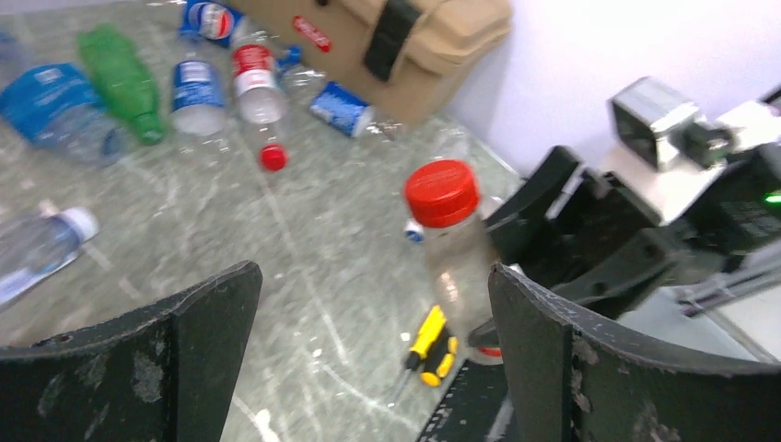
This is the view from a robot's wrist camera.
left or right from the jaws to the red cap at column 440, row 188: right
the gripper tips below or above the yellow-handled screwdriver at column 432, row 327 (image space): above
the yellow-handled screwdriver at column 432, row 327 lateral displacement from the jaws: 0.055 meters to the right
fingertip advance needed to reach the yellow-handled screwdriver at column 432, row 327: 0.120 meters
